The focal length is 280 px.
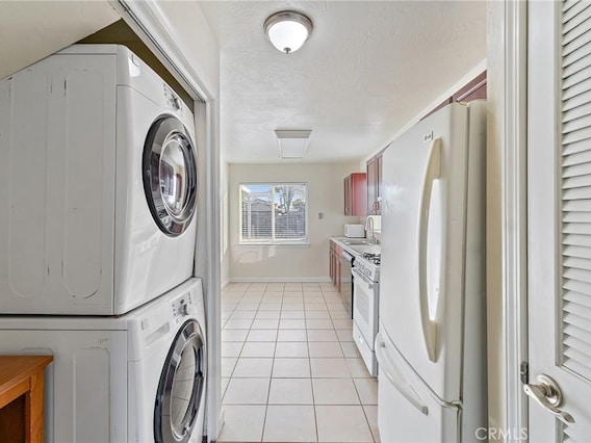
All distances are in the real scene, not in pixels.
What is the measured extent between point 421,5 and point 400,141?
0.74 metres

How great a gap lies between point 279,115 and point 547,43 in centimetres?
245

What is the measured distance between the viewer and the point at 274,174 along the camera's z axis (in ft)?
18.5

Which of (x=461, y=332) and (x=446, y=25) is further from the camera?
(x=446, y=25)

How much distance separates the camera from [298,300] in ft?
14.8

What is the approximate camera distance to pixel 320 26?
5.14 ft

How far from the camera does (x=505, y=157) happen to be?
88cm

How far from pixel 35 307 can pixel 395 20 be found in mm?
2042

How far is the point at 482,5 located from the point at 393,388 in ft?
6.36

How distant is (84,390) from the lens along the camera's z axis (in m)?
0.87

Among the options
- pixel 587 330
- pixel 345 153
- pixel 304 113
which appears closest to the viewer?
pixel 587 330

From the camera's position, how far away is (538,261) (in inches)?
31.0

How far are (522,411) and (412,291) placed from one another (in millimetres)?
444

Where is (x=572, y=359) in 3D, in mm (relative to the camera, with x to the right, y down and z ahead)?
(663, 331, 702)

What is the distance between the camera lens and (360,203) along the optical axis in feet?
15.1

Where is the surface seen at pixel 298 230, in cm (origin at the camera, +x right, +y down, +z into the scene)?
(4, 18, 575)

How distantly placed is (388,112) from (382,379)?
2486mm

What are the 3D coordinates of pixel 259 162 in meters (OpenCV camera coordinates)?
(-0.72, -1.15, 5.51)

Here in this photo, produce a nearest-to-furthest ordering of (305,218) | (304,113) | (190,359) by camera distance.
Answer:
(190,359), (304,113), (305,218)

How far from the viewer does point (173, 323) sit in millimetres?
1128

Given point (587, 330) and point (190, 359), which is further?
point (190, 359)

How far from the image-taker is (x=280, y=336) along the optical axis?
3101 millimetres
